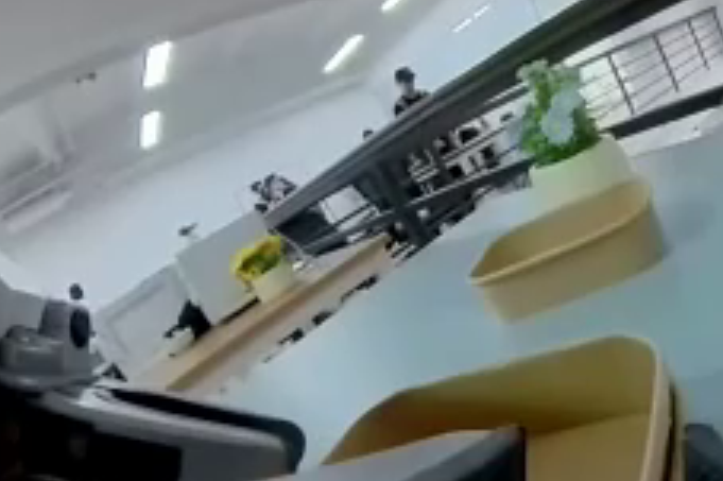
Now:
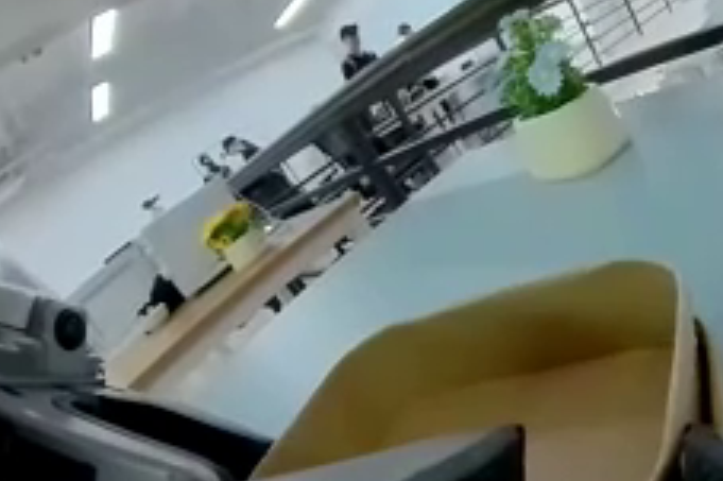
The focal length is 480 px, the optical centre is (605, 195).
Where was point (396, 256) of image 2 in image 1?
[413, 297]
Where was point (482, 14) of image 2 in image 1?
[514, 64]
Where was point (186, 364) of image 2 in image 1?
[205, 386]
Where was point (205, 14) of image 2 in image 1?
[257, 54]
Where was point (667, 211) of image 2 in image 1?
[673, 260]
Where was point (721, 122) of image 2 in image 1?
out of view
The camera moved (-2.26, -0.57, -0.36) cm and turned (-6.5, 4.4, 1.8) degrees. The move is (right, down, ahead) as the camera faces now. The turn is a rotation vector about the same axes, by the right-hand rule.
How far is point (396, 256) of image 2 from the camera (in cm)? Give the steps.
Match in image 1: (413, 297)
Lens distortion: too large to triangulate
Depth by eye: about 57.6 cm
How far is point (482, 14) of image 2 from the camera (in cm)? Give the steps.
Match in image 1: (514, 64)
Lens distortion: too large to triangulate
Depth by eye: about 85.6 cm
